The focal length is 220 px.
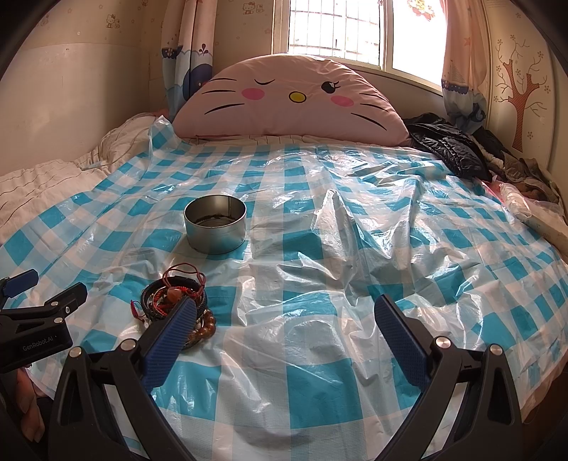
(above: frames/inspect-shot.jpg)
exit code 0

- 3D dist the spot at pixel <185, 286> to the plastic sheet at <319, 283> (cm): 16.2
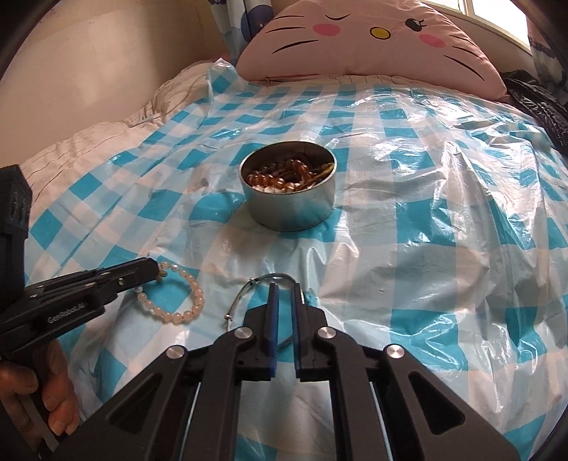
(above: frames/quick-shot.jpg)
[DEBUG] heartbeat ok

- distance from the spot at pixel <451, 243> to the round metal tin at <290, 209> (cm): 15.0
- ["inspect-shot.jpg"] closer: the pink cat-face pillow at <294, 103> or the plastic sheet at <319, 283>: plastic sheet
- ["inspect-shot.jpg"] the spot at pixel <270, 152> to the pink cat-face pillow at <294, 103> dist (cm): 27.9
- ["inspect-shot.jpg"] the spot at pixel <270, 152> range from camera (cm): 75.7
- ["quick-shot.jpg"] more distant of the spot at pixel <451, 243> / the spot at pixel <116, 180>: spot at pixel <116, 180>
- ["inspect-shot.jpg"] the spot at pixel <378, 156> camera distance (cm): 71.2
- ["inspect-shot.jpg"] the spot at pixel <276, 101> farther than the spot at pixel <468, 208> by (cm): 35.8
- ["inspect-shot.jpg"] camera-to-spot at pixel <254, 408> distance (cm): 12.7
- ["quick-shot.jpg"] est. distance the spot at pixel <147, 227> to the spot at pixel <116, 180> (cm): 16.7
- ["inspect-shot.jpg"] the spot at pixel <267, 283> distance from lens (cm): 26.4
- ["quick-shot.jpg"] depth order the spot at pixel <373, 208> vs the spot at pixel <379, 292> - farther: spot at pixel <373, 208>
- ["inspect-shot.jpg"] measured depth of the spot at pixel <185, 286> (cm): 22.8
